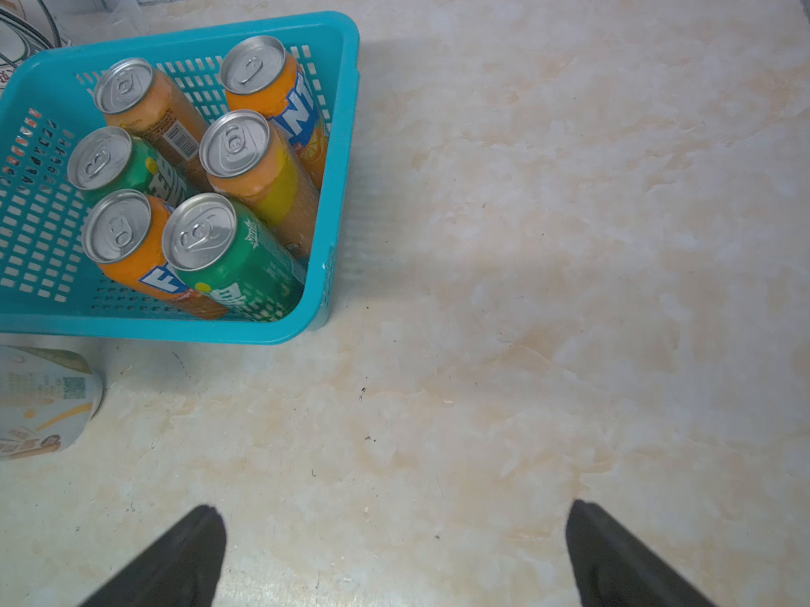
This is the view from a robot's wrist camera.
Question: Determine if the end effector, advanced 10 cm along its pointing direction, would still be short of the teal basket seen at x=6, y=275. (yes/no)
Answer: yes

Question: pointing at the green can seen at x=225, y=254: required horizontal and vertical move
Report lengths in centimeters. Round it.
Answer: 11 left and 1 up

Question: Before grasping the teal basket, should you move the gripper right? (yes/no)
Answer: no

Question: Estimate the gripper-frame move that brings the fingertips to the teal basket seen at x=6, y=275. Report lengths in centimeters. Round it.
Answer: 36 left, 4 down and 24 forward

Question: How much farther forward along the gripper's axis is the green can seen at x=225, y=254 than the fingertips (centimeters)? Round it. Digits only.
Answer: 16

